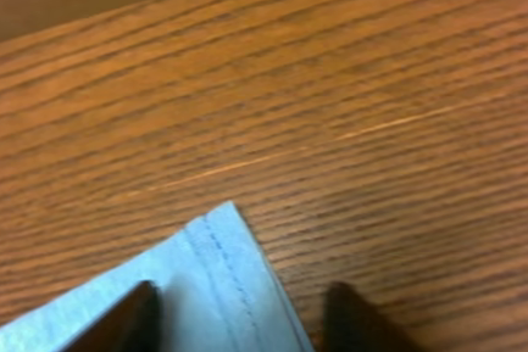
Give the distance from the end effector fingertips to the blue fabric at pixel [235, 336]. 0.5 inches.
